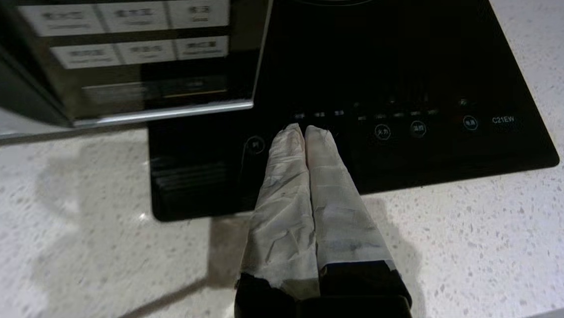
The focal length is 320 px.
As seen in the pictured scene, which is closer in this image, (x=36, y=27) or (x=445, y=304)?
(x=36, y=27)

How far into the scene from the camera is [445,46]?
270mm

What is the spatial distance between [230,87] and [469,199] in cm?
18.3

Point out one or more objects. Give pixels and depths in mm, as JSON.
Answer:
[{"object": "cooktop", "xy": [399, 74], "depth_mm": 250}]

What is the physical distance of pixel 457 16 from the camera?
0.285 metres

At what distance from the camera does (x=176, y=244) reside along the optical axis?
18.6 cm

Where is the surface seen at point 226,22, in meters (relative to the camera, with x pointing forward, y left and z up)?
(0.125, 0.022, 0.053)

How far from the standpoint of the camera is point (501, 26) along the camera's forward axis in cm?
29.8

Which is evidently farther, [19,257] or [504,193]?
[504,193]

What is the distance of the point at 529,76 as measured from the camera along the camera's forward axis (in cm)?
28.4

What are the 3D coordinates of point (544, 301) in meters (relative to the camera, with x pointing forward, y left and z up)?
(0.218, -0.173, -0.094)

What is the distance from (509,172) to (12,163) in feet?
1.092

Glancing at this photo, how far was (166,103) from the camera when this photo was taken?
0.172m

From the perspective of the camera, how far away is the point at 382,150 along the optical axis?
22.6 centimetres

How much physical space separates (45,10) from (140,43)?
0.104ft

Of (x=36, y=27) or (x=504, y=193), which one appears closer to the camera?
(x=36, y=27)

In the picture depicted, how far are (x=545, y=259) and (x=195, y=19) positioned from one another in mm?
269

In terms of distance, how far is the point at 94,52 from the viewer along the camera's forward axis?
0.411 feet
